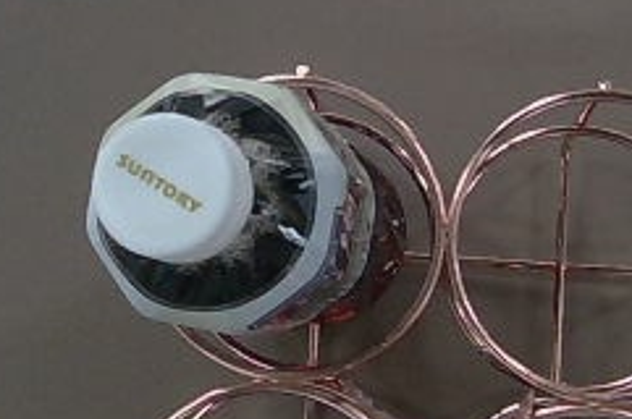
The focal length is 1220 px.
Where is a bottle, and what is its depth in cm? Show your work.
Pixel: (237, 218)
Edge pixels: (227, 333), (268, 86)
Size in pixels = √((268 − 227)² + (333 − 86)²) = 250 px
Real size ≈ 6.0 cm
Depth = focal length × real size ÷ size in pixels = 1220 × 6.0 ÷ 250 = 29.3 cm
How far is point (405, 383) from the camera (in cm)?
44.9
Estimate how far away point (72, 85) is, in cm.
47.3
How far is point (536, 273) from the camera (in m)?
0.453
